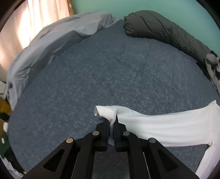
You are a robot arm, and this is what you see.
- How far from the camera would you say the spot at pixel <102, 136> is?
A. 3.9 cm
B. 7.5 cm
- B
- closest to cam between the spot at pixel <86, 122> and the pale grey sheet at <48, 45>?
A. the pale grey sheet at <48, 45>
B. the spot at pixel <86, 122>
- B
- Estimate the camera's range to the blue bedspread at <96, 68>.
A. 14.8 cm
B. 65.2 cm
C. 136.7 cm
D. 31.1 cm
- D
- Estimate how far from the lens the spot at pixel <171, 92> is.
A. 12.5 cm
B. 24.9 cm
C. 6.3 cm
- B
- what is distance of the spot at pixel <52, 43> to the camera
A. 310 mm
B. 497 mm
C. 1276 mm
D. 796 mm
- A
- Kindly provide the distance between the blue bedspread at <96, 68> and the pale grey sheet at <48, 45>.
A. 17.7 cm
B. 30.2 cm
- B
